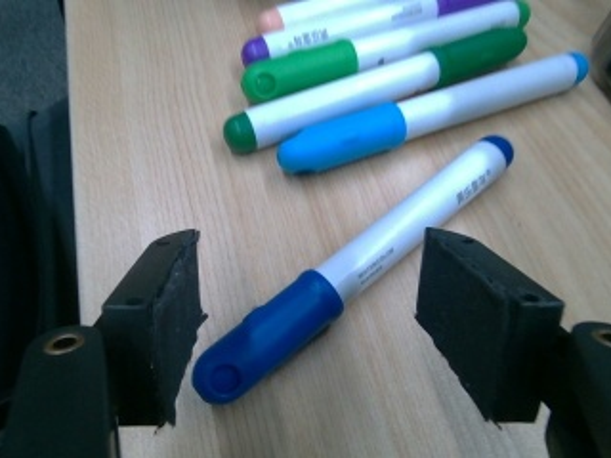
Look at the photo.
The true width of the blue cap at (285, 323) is 1.6 cm.
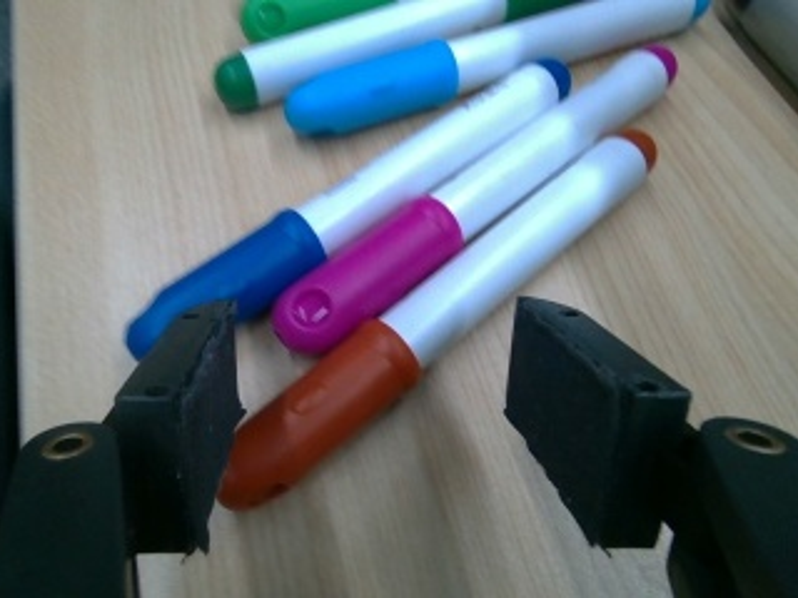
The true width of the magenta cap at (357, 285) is 1.6 cm.
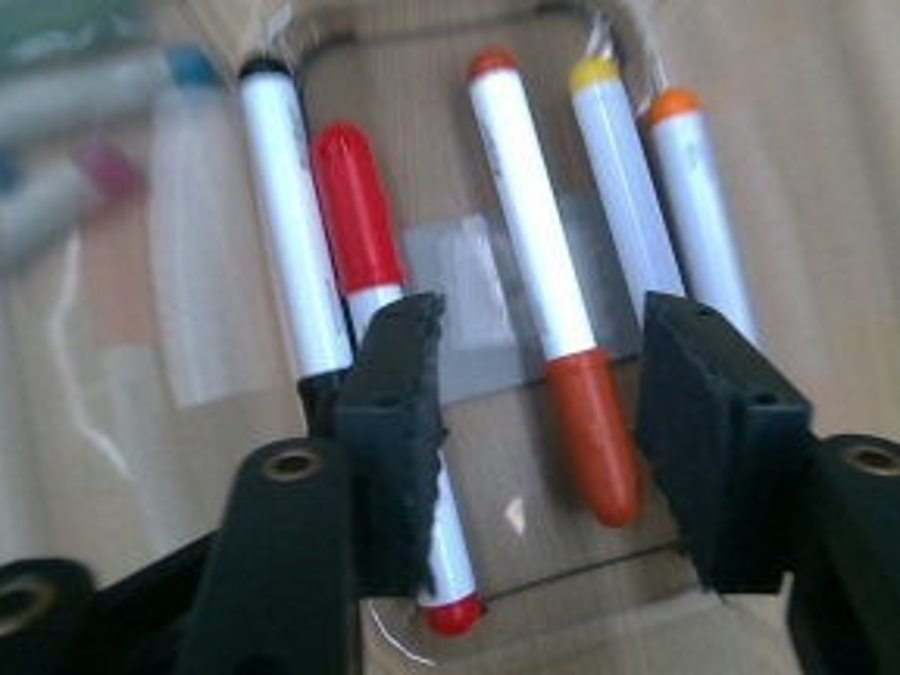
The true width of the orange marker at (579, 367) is 1.4 cm.
